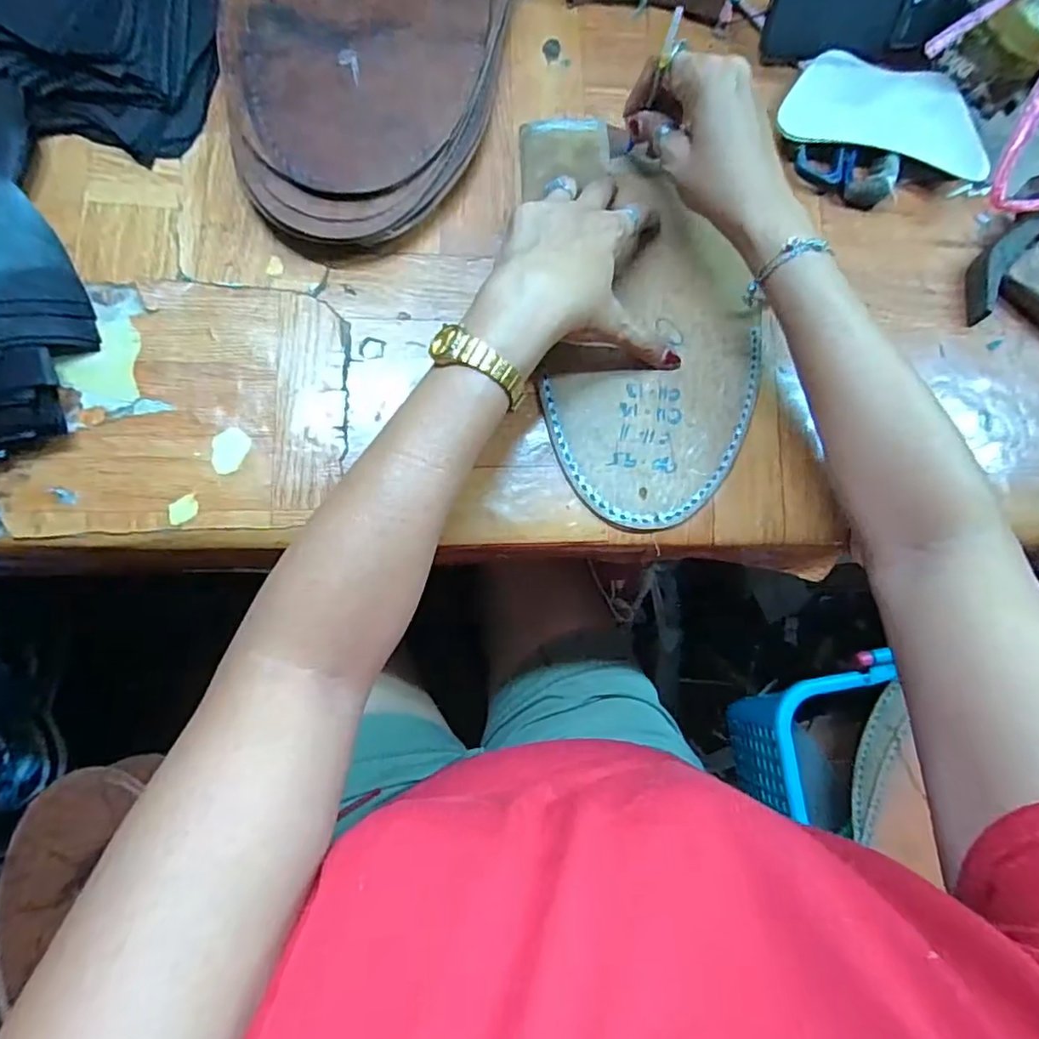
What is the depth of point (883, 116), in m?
0.462
